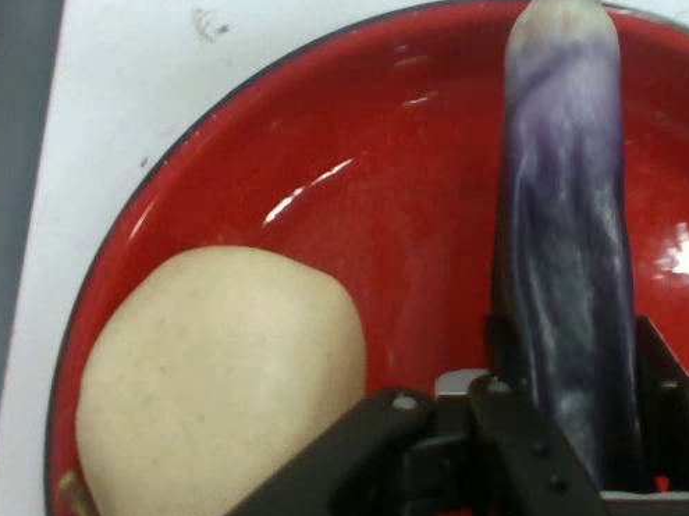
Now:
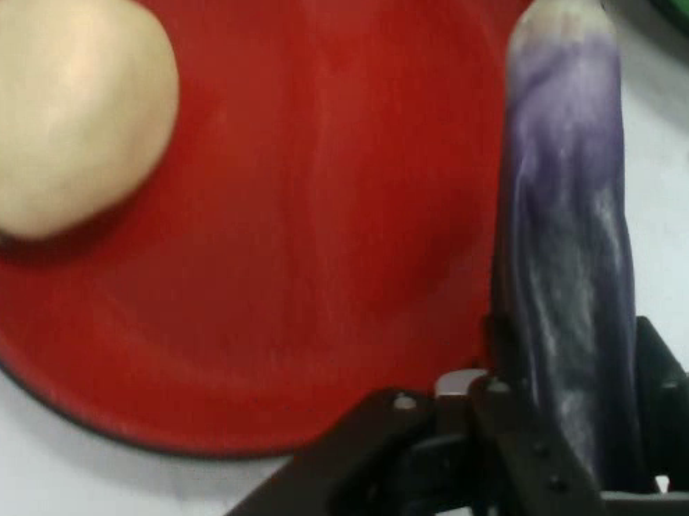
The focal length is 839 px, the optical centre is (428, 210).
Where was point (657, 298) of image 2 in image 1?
out of view
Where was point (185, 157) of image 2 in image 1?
hidden
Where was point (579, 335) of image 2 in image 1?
moved
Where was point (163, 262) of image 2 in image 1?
out of view
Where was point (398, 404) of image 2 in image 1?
on the gripper
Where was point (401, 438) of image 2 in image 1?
on the gripper
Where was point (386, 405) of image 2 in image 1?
on the gripper
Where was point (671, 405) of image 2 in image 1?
on the gripper
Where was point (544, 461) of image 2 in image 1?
on the gripper
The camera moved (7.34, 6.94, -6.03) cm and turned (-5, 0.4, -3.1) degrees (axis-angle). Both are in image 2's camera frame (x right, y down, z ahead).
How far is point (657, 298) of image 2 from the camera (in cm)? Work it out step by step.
Same point in image 1: out of view, so can't triangulate
Estimated depth ≈ 29.1 cm
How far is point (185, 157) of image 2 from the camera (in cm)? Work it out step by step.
Same point in image 1: hidden, so can't triangulate
Estimated depth ≈ 32.0 cm
